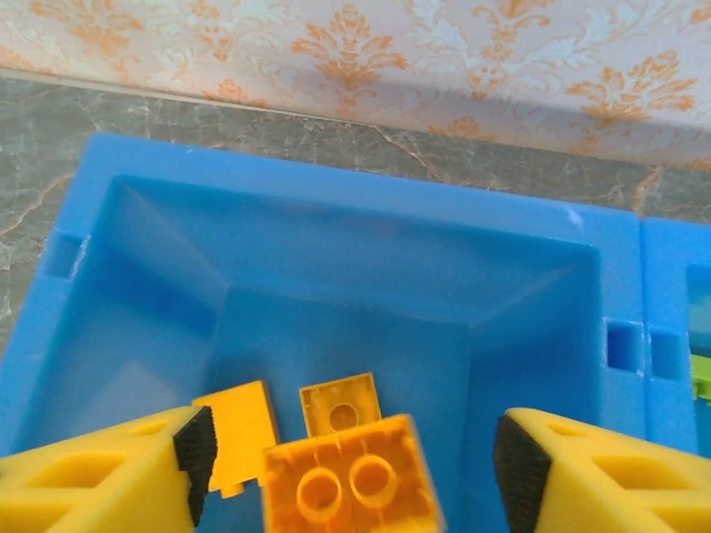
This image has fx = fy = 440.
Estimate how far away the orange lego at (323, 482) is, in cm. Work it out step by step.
Physical size ≈ 4.8 cm
Opposite edges: (262, 488), (428, 472)
Size in pixels = √((428 - 262)² + (488 - 472)²) = 167 px
Depth = focal length · physical size / size in pixels = 440 · 4.8 / 167 = 12.6 cm
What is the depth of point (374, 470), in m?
0.12
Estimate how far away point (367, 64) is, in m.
0.23
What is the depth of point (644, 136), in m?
0.24
